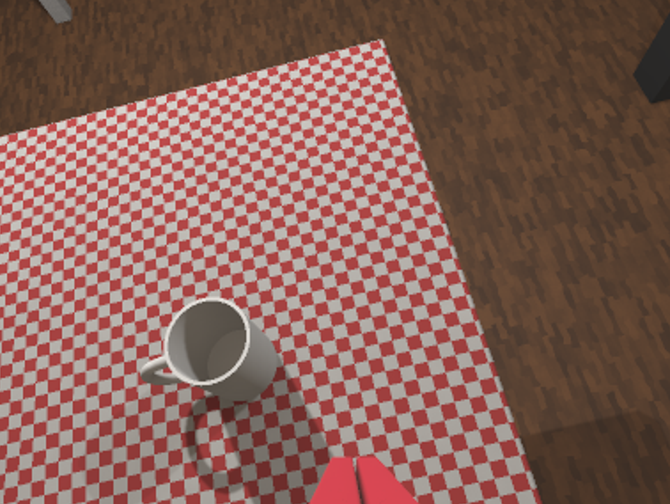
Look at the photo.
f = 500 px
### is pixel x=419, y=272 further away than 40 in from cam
no

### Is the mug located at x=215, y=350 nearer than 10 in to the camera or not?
no

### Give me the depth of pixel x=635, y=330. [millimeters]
1218 mm

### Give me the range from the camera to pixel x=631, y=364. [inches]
46.8 in

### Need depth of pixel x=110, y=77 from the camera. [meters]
1.752 m

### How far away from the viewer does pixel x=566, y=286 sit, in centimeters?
127.9 cm

